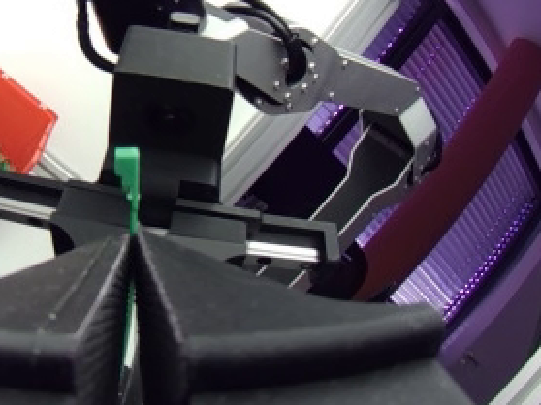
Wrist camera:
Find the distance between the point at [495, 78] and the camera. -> 2.50 meters.
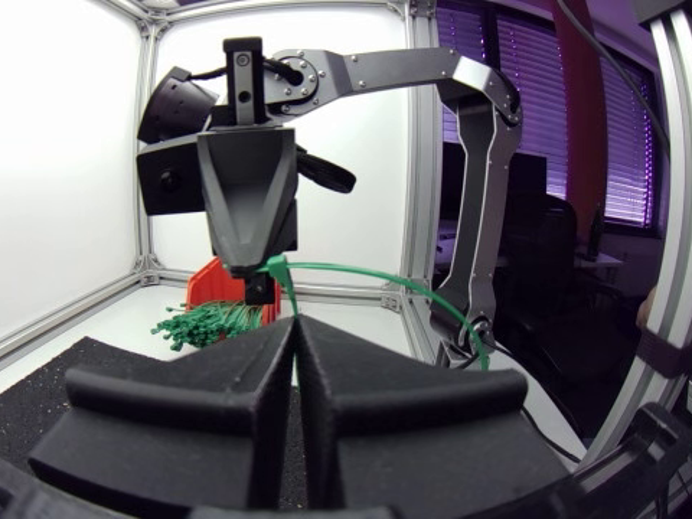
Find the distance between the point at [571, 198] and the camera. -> 1.86 meters.
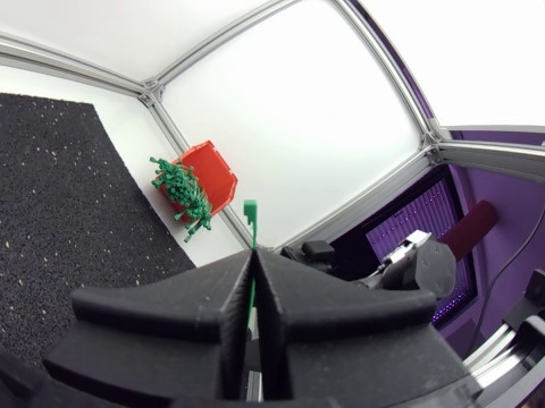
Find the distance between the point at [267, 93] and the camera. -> 0.77 meters.
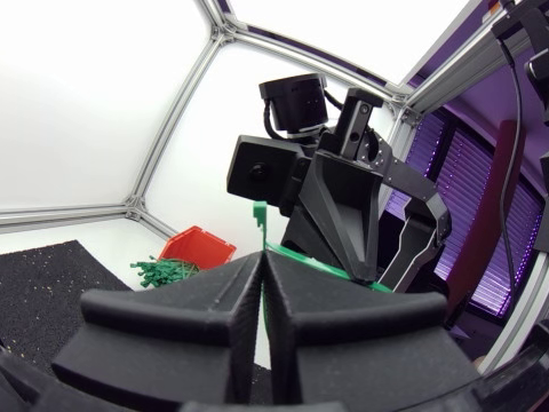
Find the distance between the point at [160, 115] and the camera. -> 0.79 meters.
